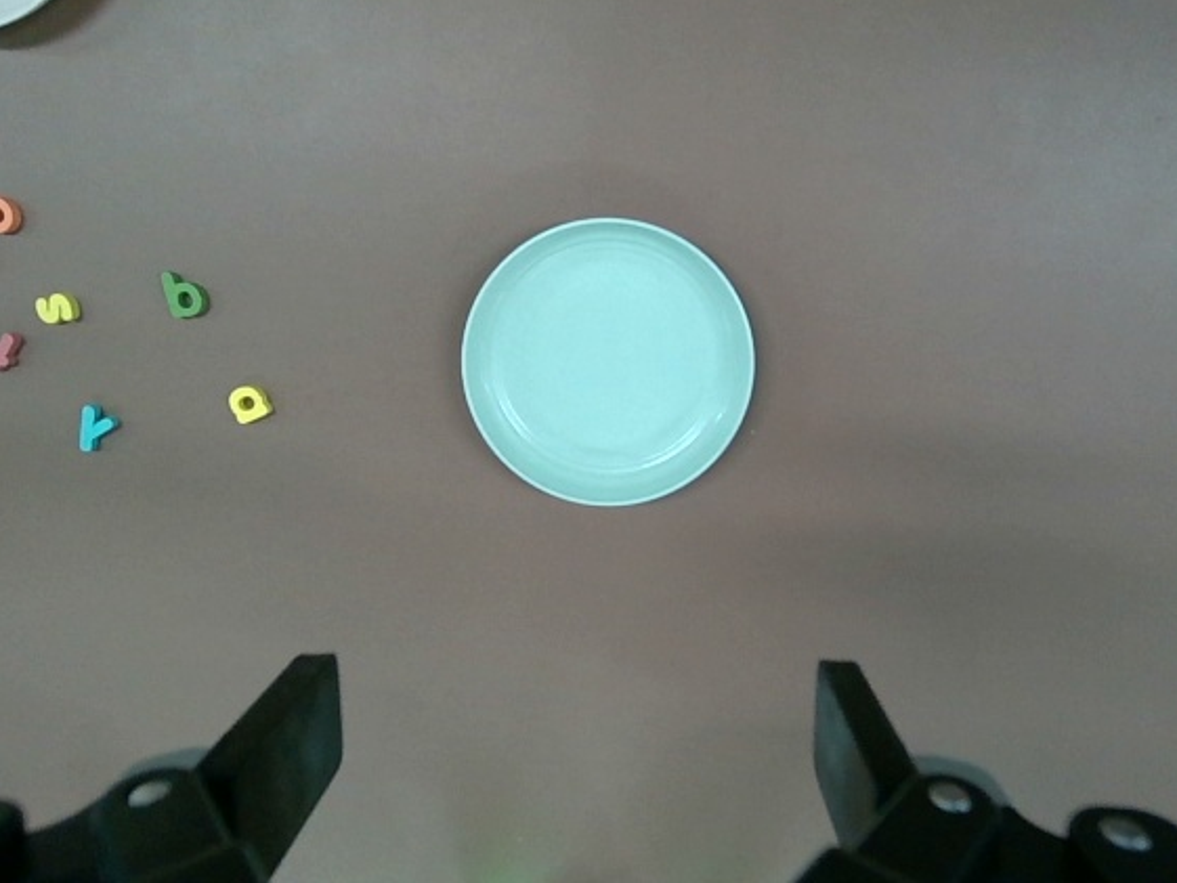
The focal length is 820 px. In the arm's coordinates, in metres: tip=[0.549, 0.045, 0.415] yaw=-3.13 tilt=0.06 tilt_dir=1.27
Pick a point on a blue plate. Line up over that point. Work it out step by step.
Blue plate: at (607, 349)
Spot straight below the gripper: (629, 363)
Gap right in the image ≈ -0.015 m
Gap up in the image ≈ 0.011 m
Image right, in the arm's axes = (cos(yaw), sin(yaw)) = (cos(-3.13), sin(-3.13)) = (-1.000, -0.012)
Image up, in the arm's axes = (-sin(yaw), cos(yaw)) = (0.012, -1.000)
Move = gap right × image right + gap up × image up = -0.015 × (-1.000, -0.012) + 0.011 × (0.012, -1.000) = (0.015, -0.011) m
Target = tip + move = (0.549, 0.045) + (0.015, -0.011) = (0.564, 0.034) m
Length of the move = √(0.015² + (-0.011)²) = 0.019 m
Already lined up (within 0.02 m)? 0.019 < 0.02, so yes
